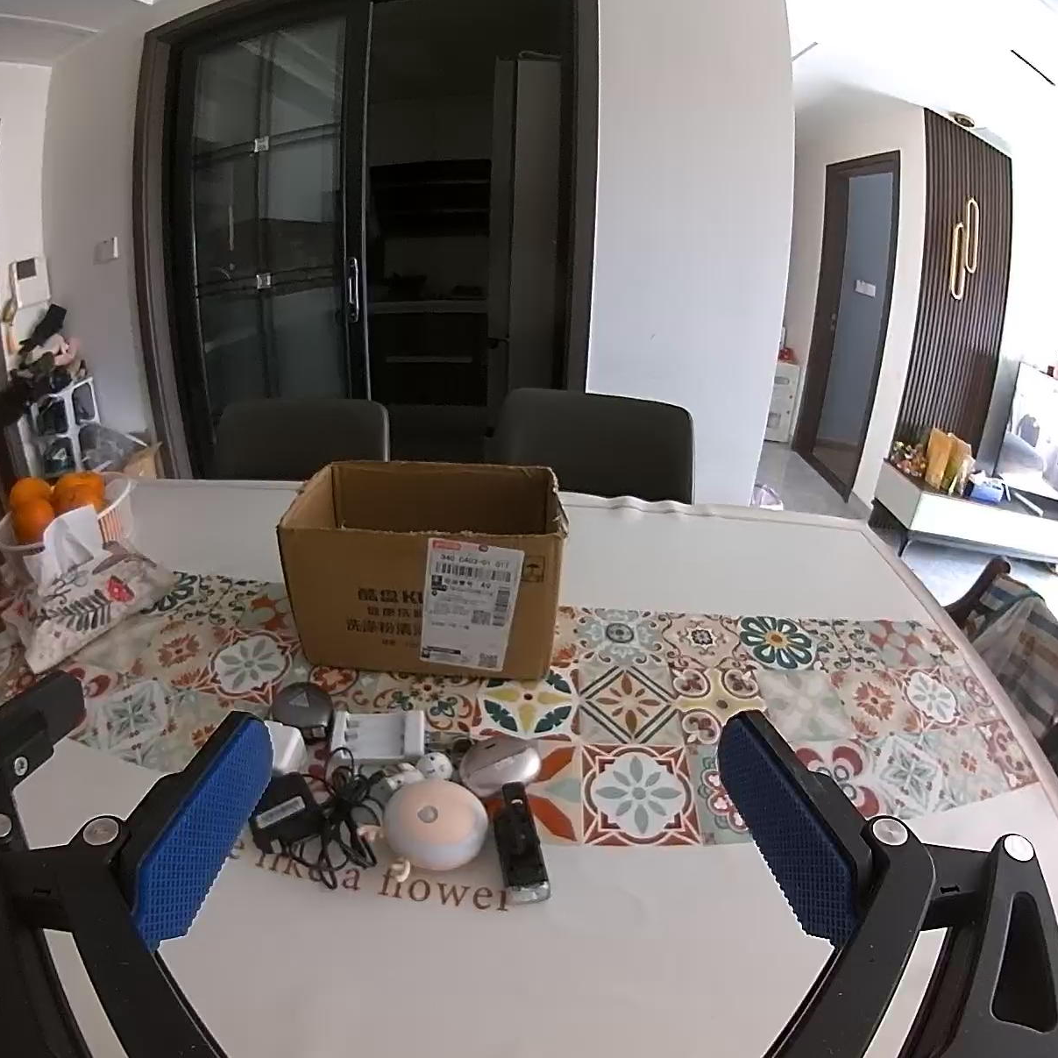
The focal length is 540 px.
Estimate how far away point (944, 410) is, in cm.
207.1
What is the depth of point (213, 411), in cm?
185.1
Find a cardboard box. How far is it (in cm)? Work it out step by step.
Location: (362, 532)
Opposite edges: (281, 559), (559, 574)
Span in the image = √((559 − 281)² + (574 − 559)²) = 278 px
True span ≈ 23.6 cm
Distance = focal length × true span / span in the image = 540 × 23.6 / 278 = 45.8 cm
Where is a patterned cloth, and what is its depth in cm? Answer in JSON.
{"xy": [883, 706], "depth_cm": 44.8}
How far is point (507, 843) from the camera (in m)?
0.33
